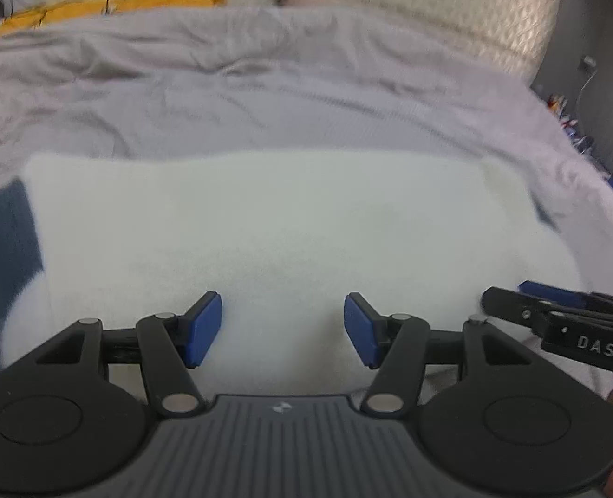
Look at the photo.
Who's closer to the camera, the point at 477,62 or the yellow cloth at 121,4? yellow cloth at 121,4
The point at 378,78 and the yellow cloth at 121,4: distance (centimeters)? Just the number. 65.9
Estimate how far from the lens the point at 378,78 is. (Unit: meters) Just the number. 0.654
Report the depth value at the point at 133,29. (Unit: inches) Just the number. 19.5
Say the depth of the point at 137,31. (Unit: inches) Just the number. 19.6
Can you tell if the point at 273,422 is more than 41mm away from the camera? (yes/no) yes
